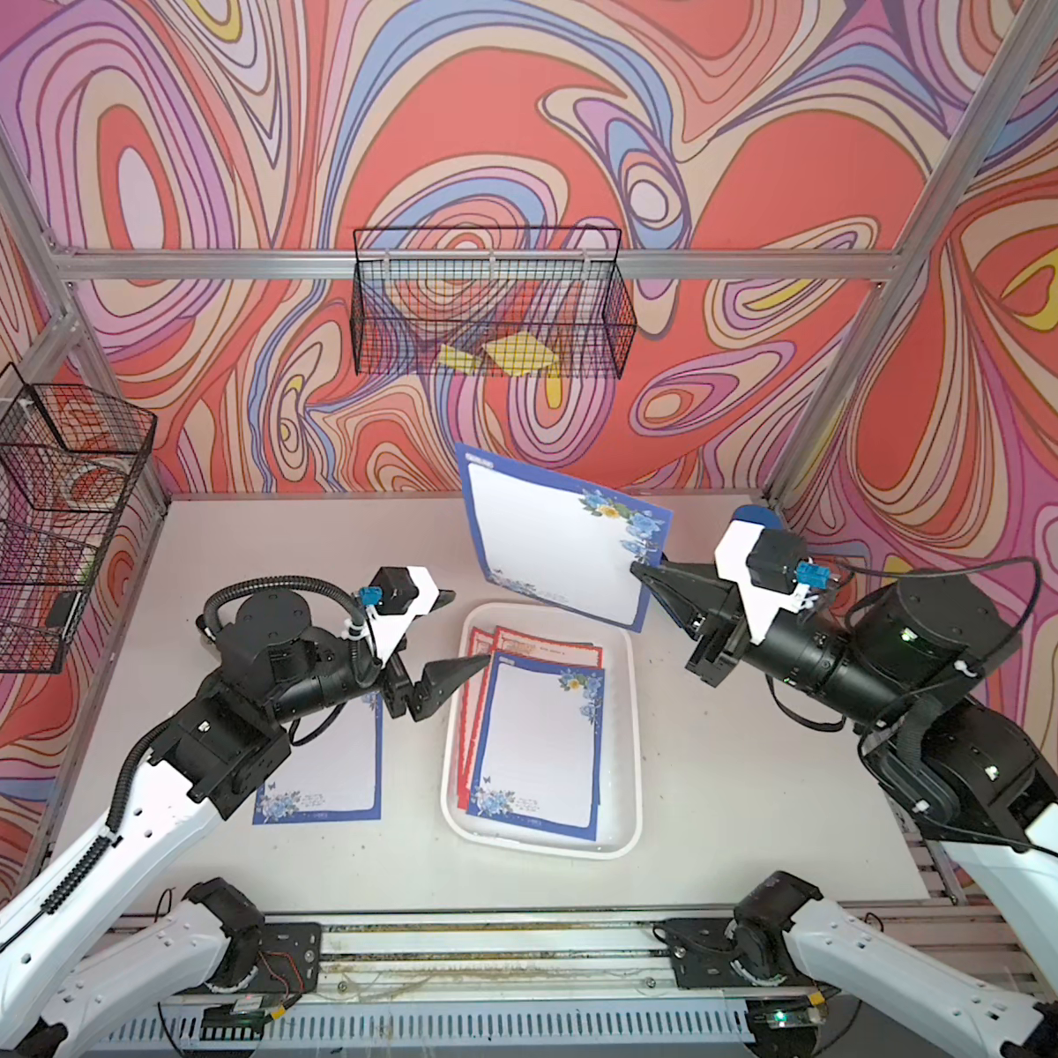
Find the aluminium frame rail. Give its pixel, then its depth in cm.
(68, 263), 89.0 cm
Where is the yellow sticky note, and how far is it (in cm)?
(517, 353), 92.6 cm
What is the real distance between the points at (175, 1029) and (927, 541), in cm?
111.0
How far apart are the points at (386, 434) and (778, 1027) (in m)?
0.987
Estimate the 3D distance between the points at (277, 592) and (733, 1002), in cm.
69.0
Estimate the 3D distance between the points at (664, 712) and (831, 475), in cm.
52.7
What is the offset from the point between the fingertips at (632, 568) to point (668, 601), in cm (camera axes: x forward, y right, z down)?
-0.6, 2.8, 2.7
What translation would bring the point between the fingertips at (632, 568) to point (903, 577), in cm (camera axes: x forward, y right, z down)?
-12.9, 13.1, 0.3
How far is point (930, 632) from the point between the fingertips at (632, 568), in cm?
20.4
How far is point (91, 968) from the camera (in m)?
0.520
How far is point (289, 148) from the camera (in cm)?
82.7
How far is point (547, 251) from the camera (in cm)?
92.8
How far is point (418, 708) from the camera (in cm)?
56.2
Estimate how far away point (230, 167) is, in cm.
84.0
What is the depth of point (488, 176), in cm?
86.0
